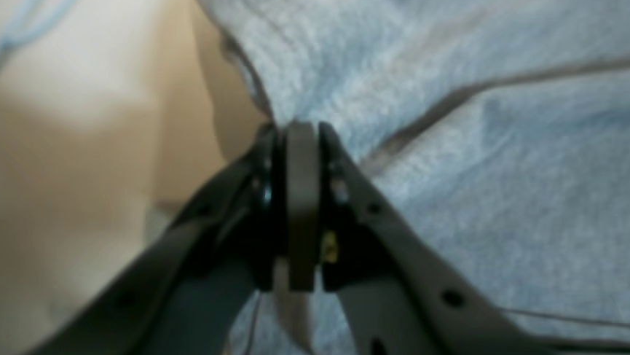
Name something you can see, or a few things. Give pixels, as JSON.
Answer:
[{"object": "light blue cable", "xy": [0, 49]}]

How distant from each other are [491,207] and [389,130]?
5.9 centimetres

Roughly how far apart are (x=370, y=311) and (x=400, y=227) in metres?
0.019

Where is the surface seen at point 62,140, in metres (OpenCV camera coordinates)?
(-0.142, -0.021, 0.214)

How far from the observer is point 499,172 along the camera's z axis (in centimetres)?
18.0

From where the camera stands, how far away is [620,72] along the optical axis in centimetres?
16.8

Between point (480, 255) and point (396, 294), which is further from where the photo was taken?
point (480, 255)

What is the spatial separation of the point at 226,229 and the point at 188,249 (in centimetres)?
1.0

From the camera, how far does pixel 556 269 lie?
0.183 metres

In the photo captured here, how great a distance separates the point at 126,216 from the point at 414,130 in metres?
0.158

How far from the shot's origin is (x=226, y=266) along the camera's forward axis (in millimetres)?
83

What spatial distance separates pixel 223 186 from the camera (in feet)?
0.302

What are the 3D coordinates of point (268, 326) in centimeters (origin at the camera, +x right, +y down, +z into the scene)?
(-2.4, 7.6, 20.3)

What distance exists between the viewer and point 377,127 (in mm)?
169

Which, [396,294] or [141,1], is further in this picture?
[141,1]

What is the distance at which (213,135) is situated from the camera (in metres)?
0.200

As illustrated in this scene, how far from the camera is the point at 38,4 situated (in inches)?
8.10
